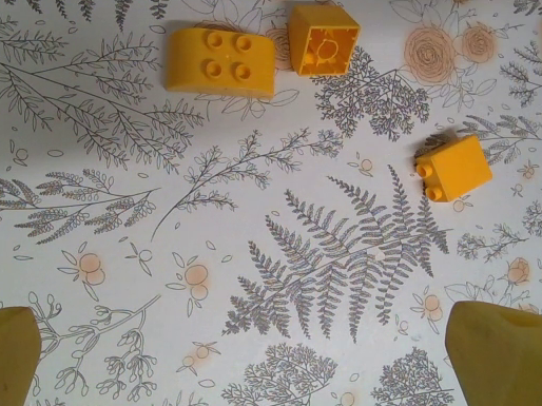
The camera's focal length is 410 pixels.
**quick one: in the image, would the small yellow brick located at [451, 168] go down or up to get to the upturned brick located at [323, 37]?**
up

**In the photo, do the fingertips sit to the right or to the left of the upturned brick located at [323, 37]?**
left

**If the robot picked up the small yellow brick located at [451, 168], would it need to carry it left or right to reach the rounded four-stud brick located at [217, 59]?**
left

**In this photo, would you say the small yellow brick located at [451, 168] is down or up from the rounded four-stud brick located at [217, 59]?**
down

**After the gripper moves 0.3 meters in its pointing direction, are the fingertips short of the point level with the rounded four-stud brick located at [217, 59]?**
No.

